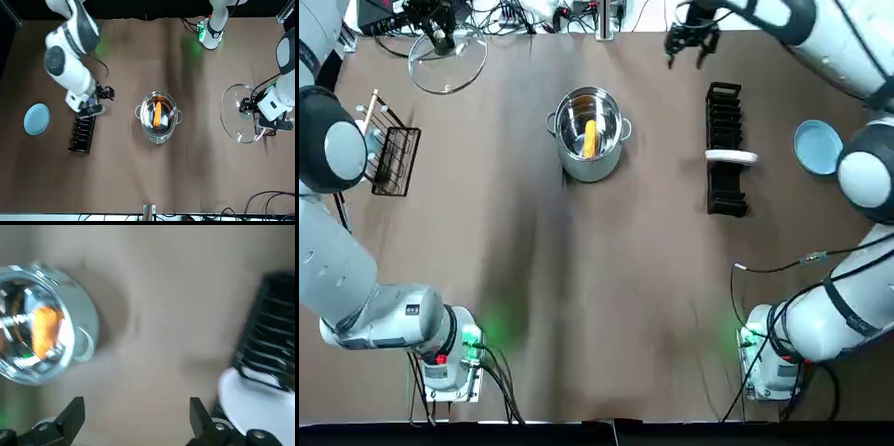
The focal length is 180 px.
- which one is more distant the pot located at column 82, row 310 or the spot at pixel column 114, row 395
= spot at pixel column 114, row 395
- The spot at pixel column 69, row 296 — depth? In cm, please. Number only.
= 38.3
- I need to know if the spot at pixel column 251, row 244 is closer than 70 cm to the camera. (yes/no)
= yes
- What's the distance to the spot at pixel column 267, row 255 from the camera position? In cm, please. Number only.
= 37.6
- Tell me if the spot at pixel column 253, row 267 is beyond 50 cm from the camera. (yes/no)
= no
- Can you tell if the spot at pixel column 277, row 391 is more than 30 cm away from the camera? (yes/no)
= yes
- Depth estimate for the spot at pixel column 277, row 315, please. In cm, please. Number only.
= 36.6
